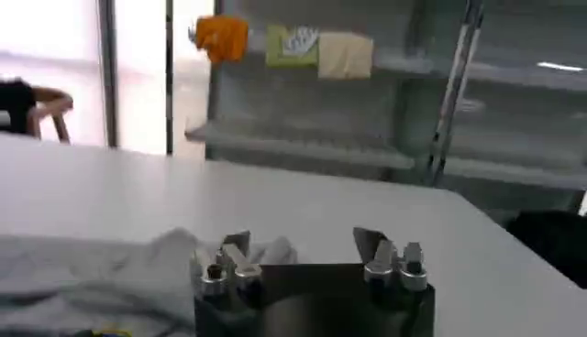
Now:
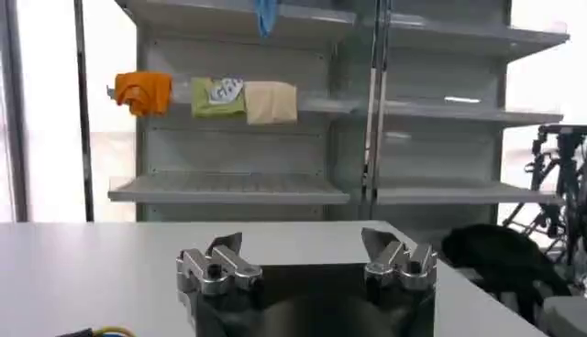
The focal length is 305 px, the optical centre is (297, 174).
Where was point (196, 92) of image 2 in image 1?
[271, 40]
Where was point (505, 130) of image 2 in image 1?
out of view
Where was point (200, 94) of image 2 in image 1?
[275, 43]
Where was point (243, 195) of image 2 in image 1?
[306, 148]
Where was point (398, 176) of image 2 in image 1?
[470, 147]
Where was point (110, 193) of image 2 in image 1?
[186, 133]
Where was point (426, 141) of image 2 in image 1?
[510, 112]
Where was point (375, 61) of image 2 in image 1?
[469, 15]
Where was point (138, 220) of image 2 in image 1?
[207, 158]
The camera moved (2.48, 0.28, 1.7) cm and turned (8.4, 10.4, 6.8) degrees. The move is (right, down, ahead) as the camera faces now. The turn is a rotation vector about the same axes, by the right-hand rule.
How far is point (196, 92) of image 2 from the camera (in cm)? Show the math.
Match in image 1: (271, 40)
Lens distortion: small
Without the rotation = (271, 40) rotated by (-8.4, -10.4, -6.8) degrees = (204, 94)
Shift in x = 204 - 196 = 8 px, too small to triangulate
Depth ~ 108.6 cm
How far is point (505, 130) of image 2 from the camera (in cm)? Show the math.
Match in image 1: out of view, so can't triangulate
Depth ~ 170.7 cm
